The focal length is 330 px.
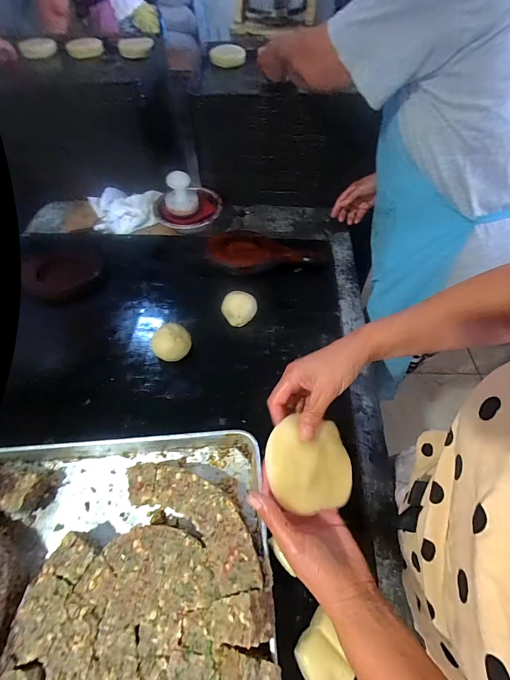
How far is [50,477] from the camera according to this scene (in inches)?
20.86

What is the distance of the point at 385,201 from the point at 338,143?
270 mm

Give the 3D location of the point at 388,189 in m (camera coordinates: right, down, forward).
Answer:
(0.269, -0.303, 0.657)

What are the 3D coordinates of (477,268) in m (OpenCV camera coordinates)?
(0.400, -0.128, 0.585)

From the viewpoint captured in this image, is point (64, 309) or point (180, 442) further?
point (64, 309)

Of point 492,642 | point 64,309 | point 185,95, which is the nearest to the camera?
point 492,642

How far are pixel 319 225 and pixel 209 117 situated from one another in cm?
38.7

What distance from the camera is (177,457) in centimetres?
55.1

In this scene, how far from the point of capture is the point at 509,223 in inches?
21.76

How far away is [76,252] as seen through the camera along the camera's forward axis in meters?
0.814

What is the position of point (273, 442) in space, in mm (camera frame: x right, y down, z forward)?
(20, 110, 351)

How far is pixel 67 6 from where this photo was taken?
1354 mm

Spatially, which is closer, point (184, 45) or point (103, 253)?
point (103, 253)

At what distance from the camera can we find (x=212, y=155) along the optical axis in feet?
2.956

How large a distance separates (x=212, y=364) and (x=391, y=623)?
0.473 m

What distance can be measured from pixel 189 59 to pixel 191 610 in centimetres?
286.3

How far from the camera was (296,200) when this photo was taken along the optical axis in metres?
1.040

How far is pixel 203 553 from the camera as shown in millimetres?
426

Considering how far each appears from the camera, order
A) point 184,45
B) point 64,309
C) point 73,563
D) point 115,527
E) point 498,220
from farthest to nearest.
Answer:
point 184,45
point 64,309
point 498,220
point 115,527
point 73,563

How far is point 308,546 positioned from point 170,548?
8.86 inches

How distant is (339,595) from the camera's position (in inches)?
11.04

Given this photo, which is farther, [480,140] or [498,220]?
[498,220]

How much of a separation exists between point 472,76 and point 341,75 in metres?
0.223
